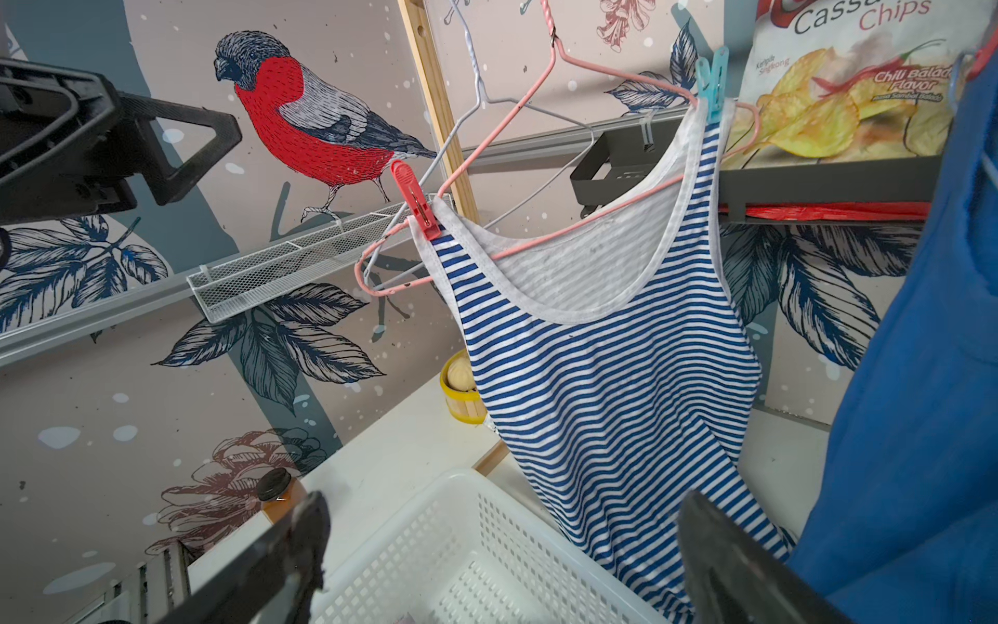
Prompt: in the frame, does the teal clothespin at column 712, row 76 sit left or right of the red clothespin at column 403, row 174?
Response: right

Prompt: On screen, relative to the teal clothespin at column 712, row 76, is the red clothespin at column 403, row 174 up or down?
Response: down

